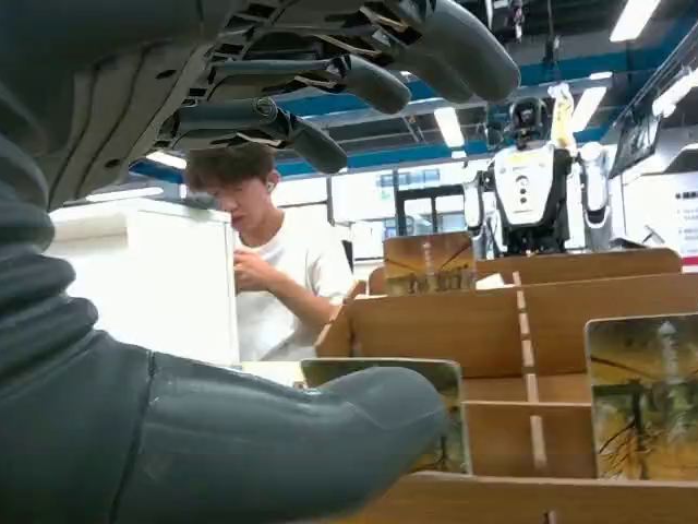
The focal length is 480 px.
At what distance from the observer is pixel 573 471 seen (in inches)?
6.38

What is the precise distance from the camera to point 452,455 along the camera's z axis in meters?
0.154

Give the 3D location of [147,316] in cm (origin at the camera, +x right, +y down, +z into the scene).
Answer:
(-25.1, 6.8, 61.7)

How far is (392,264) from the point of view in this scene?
0.931ft

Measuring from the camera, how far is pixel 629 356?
15.3 centimetres

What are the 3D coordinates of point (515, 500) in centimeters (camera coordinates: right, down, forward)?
(5.1, 7.4, 14.1)

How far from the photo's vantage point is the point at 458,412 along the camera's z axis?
0.149m

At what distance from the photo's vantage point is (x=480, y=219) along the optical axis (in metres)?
2.443

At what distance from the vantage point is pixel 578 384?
242 millimetres

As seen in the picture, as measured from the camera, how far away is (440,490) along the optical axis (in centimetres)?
14.6

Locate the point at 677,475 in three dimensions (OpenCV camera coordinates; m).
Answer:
(0.110, 0.071, 0.148)

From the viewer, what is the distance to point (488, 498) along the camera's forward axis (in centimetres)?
14.3
